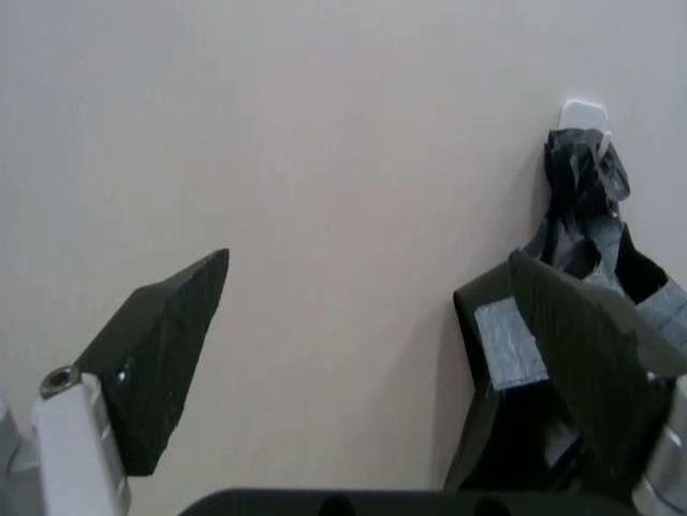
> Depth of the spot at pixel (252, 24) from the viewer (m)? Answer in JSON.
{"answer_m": 0.334}
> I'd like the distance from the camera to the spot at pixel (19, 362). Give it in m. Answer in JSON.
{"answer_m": 0.358}
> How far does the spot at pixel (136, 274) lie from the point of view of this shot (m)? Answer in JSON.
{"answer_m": 0.357}
